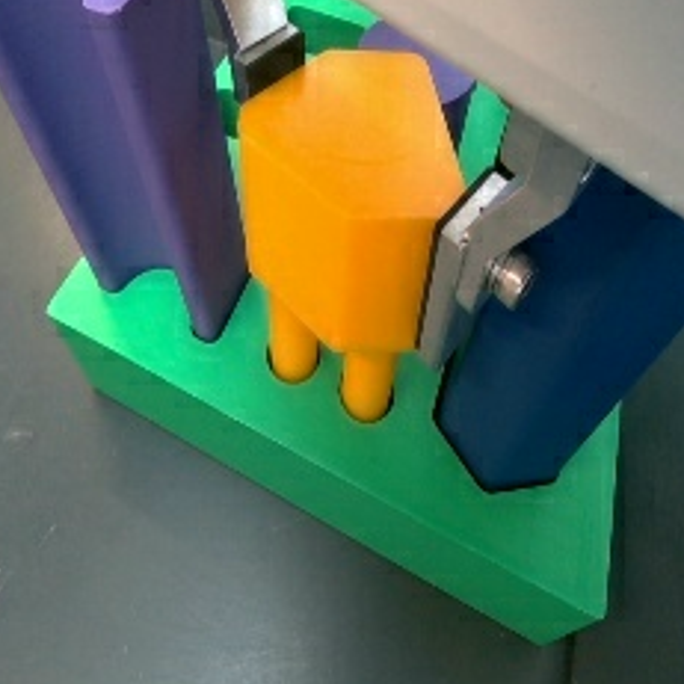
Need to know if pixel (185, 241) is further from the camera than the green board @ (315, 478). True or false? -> False
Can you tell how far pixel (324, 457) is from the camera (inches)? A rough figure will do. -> 7 inches, roughly.
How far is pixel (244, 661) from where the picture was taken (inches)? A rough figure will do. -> About 7 inches.
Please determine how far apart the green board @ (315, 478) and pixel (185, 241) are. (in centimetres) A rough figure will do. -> Straight line: 8 centimetres.
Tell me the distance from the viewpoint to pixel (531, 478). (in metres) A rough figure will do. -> The depth is 0.16 metres.
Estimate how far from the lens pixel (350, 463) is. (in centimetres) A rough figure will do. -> Close to 17 centimetres.
